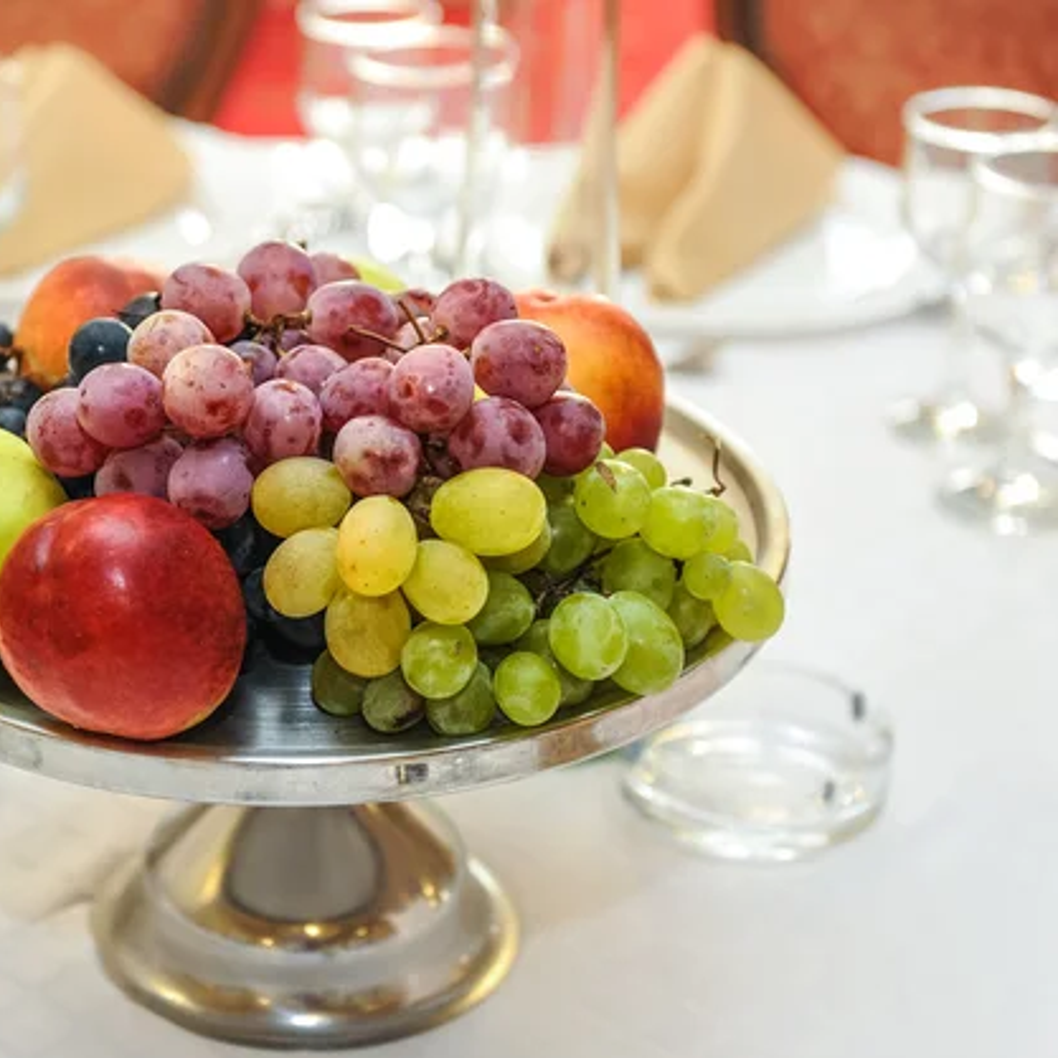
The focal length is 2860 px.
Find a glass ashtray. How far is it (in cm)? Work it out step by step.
Pixel: (767, 767)
Edges: (625, 795), (891, 742)
Span in pixels = √((891 - 625)² + (795 - 742)²) = 271 px
True span ≈ 9.9 cm
Depth = focal length × true span / span in pixels = 2860 × 9.9 / 271 = 104.5 cm
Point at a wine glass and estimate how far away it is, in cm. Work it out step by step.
Pixel: (947, 222)
Edges: (937, 437), (967, 87)
Span in pixels = √((967 - 937)² + (437 - 87)²) = 351 px
True span ≈ 15.4 cm
Depth = focal length × true span / span in pixels = 2860 × 15.4 / 351 = 125.5 cm
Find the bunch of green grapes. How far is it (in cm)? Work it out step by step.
Pixel: (508, 589)
Edges: (265, 589), (772, 584)
Span in pixels = √((772 - 265)² + (589 - 584)²) = 507 px
True span ≈ 15.3 cm
Depth = focal length × true span / span in pixels = 2860 × 15.3 / 507 = 86.3 cm
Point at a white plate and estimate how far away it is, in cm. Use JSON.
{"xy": [148, 242], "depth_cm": 138.4}
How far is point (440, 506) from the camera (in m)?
0.857
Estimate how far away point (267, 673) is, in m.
0.896
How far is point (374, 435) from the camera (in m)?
0.855
